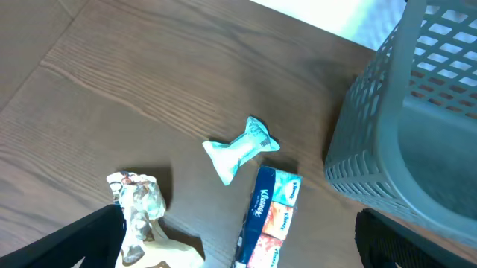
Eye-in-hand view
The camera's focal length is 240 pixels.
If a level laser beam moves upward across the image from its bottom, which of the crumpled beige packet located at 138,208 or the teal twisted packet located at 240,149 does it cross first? the crumpled beige packet
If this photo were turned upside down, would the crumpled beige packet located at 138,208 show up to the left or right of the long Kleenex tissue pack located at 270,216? right
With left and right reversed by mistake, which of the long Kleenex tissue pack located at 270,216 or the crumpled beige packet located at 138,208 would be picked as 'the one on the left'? the long Kleenex tissue pack
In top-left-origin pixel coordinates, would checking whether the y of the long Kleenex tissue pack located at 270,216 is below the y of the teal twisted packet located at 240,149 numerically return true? no
